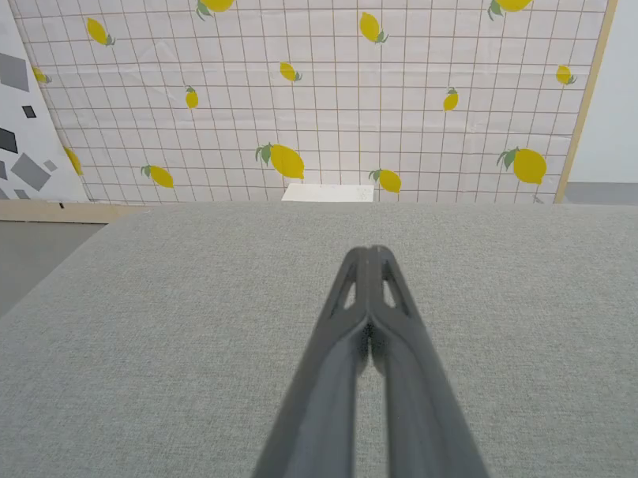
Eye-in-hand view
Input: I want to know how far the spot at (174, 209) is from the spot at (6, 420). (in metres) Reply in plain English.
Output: 0.279 m or so.
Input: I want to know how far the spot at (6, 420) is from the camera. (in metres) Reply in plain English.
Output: Roughly 0.250 m from the viewpoint.
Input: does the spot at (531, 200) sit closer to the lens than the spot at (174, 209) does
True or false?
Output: false
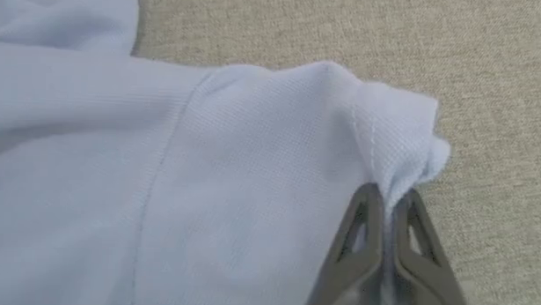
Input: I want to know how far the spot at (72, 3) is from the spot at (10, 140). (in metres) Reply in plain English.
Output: 0.057 m or so.
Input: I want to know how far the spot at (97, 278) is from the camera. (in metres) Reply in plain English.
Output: Roughly 0.140 m from the viewpoint.
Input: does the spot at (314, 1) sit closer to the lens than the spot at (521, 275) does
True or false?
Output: false
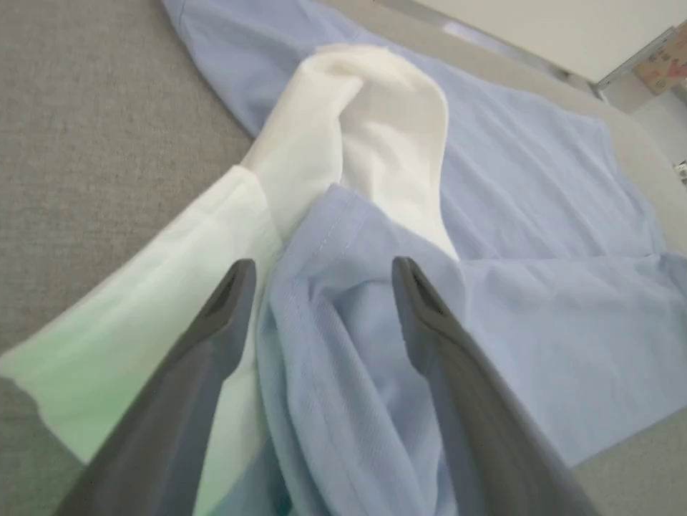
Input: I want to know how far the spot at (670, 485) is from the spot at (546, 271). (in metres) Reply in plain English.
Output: 0.182 m or so.
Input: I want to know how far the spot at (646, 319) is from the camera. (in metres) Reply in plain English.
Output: Roughly 0.274 m from the viewpoint.
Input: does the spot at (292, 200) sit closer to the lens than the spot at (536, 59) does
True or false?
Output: true
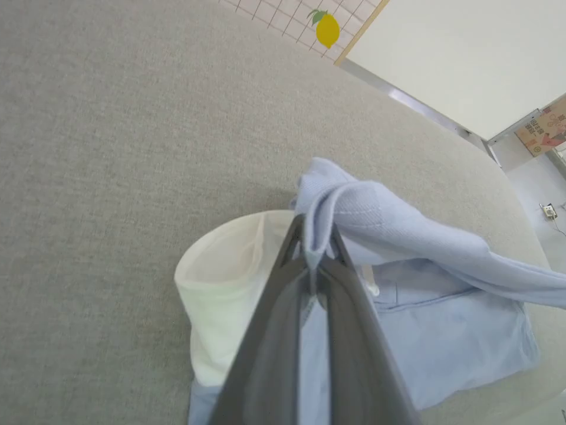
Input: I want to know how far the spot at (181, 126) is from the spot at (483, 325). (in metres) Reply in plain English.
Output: 0.378 m or so.
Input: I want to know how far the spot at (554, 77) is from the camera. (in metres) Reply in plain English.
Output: Roughly 1.162 m from the viewpoint.
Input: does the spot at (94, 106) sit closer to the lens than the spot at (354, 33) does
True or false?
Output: true
